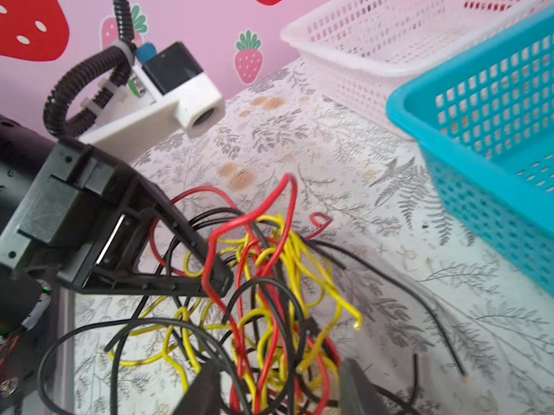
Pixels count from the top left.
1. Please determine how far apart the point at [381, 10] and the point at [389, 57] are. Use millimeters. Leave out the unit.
67
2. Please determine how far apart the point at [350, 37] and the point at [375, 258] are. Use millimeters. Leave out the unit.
356
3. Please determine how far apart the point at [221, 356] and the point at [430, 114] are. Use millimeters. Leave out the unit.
226
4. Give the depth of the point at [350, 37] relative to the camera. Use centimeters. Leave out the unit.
48.3
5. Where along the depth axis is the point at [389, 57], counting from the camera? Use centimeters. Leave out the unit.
50.2
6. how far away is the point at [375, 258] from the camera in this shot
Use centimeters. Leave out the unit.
27.8
